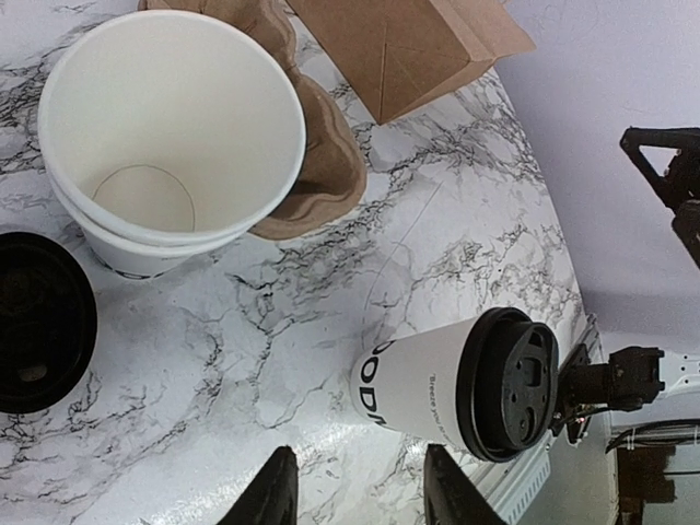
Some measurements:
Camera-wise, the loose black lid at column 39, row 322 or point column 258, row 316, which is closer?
the loose black lid at column 39, row 322
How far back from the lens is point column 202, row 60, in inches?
4.8in
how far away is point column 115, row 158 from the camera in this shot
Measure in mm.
157mm
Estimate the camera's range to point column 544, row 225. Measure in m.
0.547m
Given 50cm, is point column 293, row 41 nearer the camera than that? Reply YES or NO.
YES
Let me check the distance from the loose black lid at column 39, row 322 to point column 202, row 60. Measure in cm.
15.3cm
